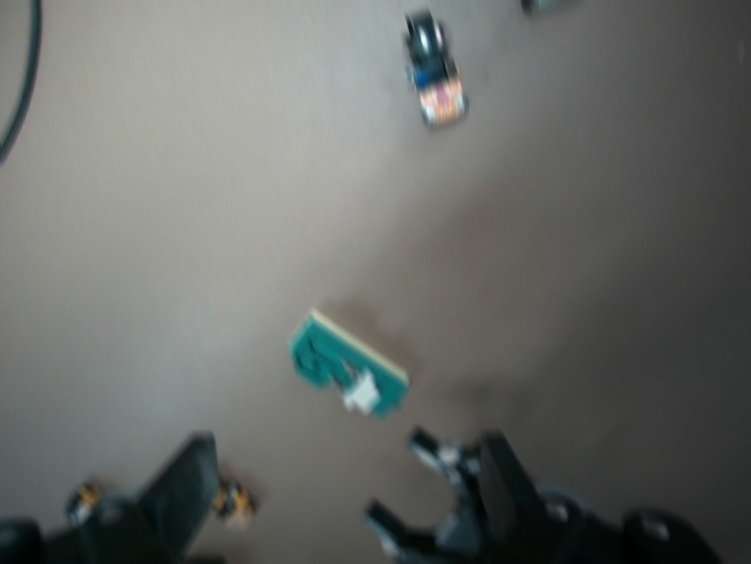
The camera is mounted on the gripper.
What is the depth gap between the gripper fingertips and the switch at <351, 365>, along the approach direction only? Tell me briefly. Roughly 26.6 cm ahead of the tips.
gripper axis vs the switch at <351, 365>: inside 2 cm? nope
